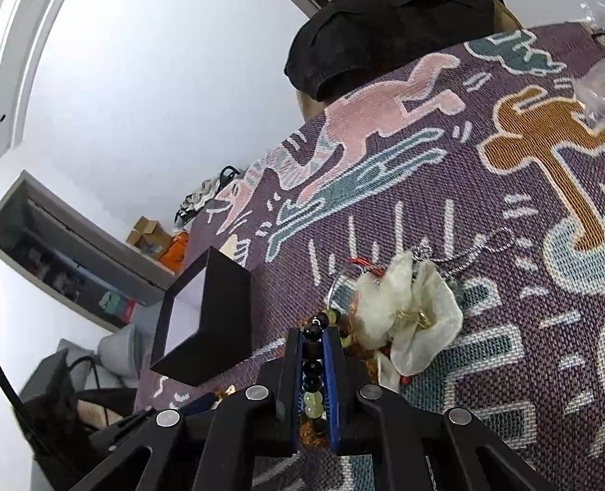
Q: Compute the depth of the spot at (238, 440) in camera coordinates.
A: 2.2 in
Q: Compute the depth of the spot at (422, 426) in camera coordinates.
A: 2.5 in
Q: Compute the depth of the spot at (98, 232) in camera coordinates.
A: 86.7 in
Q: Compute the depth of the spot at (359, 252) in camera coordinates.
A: 9.3 in
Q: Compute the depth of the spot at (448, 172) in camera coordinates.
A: 8.4 in
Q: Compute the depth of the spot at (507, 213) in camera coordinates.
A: 6.2 in
